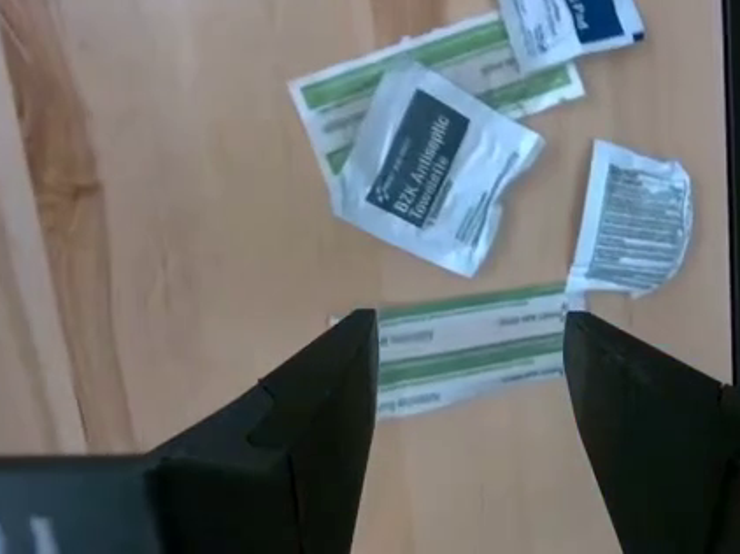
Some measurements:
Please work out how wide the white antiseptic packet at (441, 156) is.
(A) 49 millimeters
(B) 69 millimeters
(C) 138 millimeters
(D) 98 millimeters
A
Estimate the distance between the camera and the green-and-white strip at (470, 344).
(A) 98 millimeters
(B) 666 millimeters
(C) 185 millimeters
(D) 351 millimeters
C
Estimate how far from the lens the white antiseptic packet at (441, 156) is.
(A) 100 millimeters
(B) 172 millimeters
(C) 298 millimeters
B
